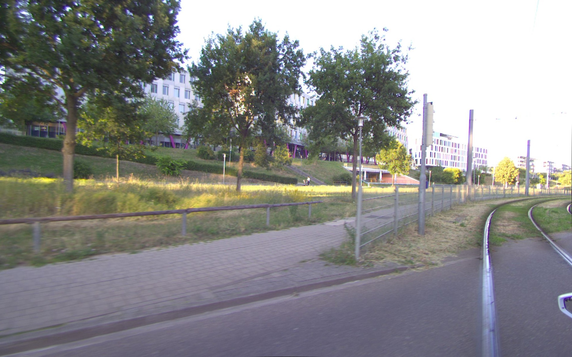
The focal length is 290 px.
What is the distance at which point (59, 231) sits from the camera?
20.3 feet

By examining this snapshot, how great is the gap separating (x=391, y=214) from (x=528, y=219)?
762 cm

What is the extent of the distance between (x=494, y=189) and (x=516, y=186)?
309 inches

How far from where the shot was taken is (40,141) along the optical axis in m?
41.3

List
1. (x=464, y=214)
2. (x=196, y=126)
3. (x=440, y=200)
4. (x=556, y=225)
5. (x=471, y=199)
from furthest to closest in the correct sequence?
(x=471, y=199) → (x=196, y=126) → (x=440, y=200) → (x=464, y=214) → (x=556, y=225)

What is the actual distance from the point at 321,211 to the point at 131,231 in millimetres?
6447

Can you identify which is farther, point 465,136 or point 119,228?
point 465,136

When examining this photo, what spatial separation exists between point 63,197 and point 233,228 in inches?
222

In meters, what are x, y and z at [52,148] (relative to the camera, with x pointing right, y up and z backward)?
(-33.59, 4.44, -41.76)

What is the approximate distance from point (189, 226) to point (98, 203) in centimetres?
323

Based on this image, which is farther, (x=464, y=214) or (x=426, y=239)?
(x=464, y=214)

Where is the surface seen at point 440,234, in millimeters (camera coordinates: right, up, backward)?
(4000, -1370, -7706)

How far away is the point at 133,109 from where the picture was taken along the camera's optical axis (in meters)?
11.8

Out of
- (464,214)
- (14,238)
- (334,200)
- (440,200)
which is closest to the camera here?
(14,238)

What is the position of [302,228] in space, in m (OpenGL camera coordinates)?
(0.40, -1.27, -8.09)

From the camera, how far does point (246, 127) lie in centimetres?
2032

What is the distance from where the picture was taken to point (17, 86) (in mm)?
11587

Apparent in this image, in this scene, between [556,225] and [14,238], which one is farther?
[556,225]

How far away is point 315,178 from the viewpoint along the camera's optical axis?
6356 centimetres

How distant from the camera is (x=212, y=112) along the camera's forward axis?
1721cm

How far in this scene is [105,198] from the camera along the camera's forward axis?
8391mm

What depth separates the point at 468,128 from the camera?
20.8 metres

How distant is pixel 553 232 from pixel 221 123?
15.3 m
